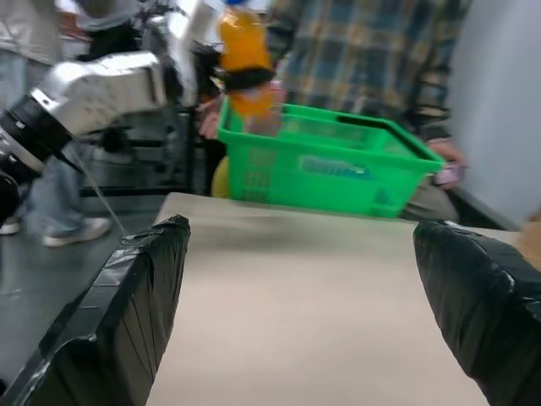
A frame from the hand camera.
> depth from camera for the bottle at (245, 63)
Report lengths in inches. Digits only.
14.5
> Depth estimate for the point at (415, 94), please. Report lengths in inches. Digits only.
37.4
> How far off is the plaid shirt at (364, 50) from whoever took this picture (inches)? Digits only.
34.0
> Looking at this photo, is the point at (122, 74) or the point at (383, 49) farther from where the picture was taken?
point at (383, 49)
